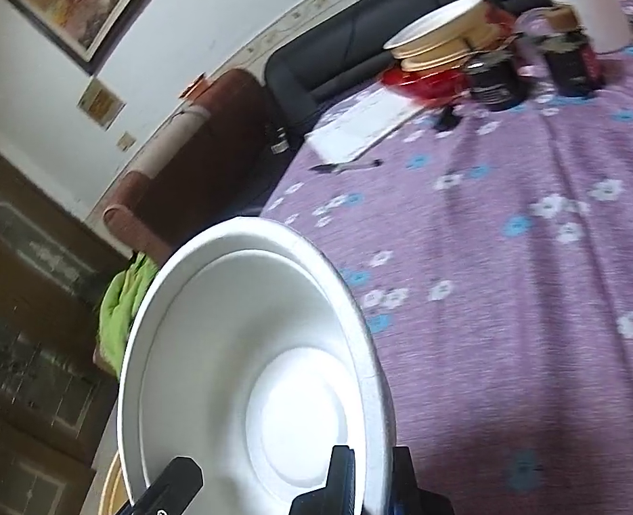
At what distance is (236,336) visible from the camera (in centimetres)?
18.4

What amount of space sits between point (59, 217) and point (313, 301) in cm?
358.3

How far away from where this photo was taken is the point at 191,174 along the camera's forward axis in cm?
151.8

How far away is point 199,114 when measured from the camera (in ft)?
5.280

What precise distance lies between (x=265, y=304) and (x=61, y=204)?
141.63 inches

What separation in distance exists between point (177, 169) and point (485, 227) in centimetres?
136.6

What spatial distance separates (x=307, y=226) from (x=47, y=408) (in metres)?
2.988

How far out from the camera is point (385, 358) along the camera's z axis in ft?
0.931

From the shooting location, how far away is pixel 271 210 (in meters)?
0.596

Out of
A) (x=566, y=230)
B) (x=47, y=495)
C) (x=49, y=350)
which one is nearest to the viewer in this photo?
(x=566, y=230)

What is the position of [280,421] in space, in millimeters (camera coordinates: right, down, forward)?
(-17, 71, 172)

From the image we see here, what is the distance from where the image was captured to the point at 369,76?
1.474 metres

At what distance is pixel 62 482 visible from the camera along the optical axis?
2.244 meters

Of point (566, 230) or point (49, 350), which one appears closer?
point (566, 230)

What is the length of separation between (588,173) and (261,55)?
189.2cm

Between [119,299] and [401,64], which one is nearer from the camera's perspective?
[401,64]

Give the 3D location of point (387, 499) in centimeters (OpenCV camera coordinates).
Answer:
(1.5, 5.4, 8.2)

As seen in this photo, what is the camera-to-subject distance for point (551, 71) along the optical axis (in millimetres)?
351

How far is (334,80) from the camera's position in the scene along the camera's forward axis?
5.081 ft

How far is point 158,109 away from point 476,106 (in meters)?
2.224

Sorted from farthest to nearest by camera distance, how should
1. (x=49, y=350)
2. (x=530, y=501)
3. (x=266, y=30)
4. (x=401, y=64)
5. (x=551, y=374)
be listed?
1. (x=49, y=350)
2. (x=266, y=30)
3. (x=401, y=64)
4. (x=551, y=374)
5. (x=530, y=501)

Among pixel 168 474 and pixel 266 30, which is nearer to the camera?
pixel 168 474

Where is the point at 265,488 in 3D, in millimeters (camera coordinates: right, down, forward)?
(-26, 102, 167)
